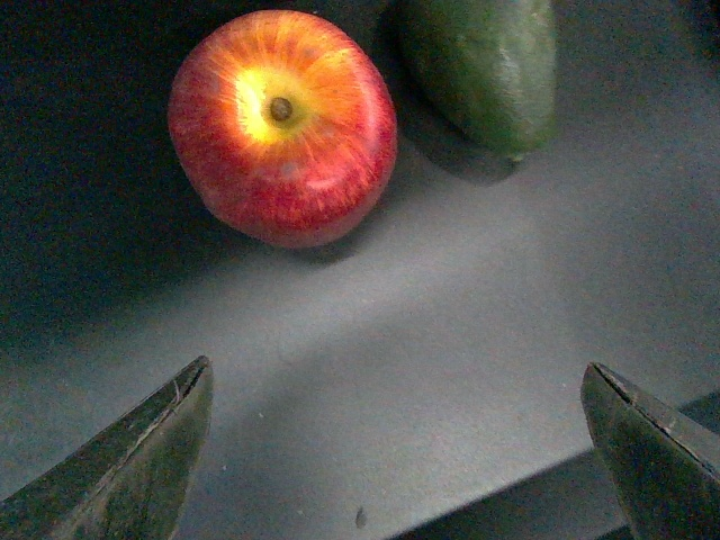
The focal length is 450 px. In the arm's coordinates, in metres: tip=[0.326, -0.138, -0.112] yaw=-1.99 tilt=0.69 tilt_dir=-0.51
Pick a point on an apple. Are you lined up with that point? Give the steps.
Apple: at (281, 124)
Going straight down, the gripper lands at: (359, 361)
Gap right in the image ≈ -0.030 m
Gap up in the image ≈ 0.071 m
Image right, in the arm's axes = (cos(yaw), sin(yaw)) = (cos(-1.99), sin(-1.99)) = (-0.407, -0.913)
Image up, in the arm's axes = (-sin(yaw), cos(yaw)) = (0.913, -0.407)
Move = gap right * image right + gap up * image up = -0.030 * (-0.407, -0.913) + 0.071 * (0.913, -0.407) = (0.077, -0.002) m
Goal = tip + move = (0.326, -0.138) + (0.077, -0.002) = (0.403, -0.140) m
Length of the move = sqrt(0.077^2 + (-0.002)^2) = 0.077 m
Lined up (within 0.02 m)? 0.077 >= 0.02, so no
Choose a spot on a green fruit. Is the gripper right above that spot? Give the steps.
Green fruit: at (485, 66)
Going straight down, the gripper lands at: (359, 361)
Gap right in the image ≈ 0.038 m
Gap up in the image ≈ 0.104 m
Image right, in the arm's axes = (cos(yaw), sin(yaw)) = (cos(-1.99), sin(-1.99)) = (-0.407, -0.913)
Image up, in the arm's axes = (-sin(yaw), cos(yaw)) = (0.913, -0.407)
Move = gap right * image right + gap up * image up = 0.038 * (-0.407, -0.913) + 0.104 * (0.913, -0.407) = (0.079, -0.077) m
Goal = tip + move = (0.326, -0.138) + (0.079, -0.077) = (0.405, -0.215) m
Length of the move = sqrt(0.079^2 + (-0.077)^2) = 0.110 m
Lined up (within 0.02 m)? 0.110 >= 0.02, so no
